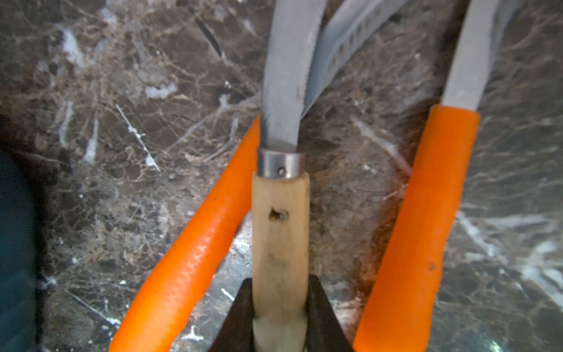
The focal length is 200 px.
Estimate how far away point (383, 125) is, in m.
0.08
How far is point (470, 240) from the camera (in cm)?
8.3
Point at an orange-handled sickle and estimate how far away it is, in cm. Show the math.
Location: (176, 284)
Edge pixels: (181, 233), (223, 258)
Apparent size = sqrt((223 - 181)**2 + (258 - 233)**2) = 49 px
Actual size ~ 2.2 cm
Depth = focal length * actual size / apparent size = 200 * 2.2 / 49 = 9.0 cm
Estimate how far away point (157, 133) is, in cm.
9.4
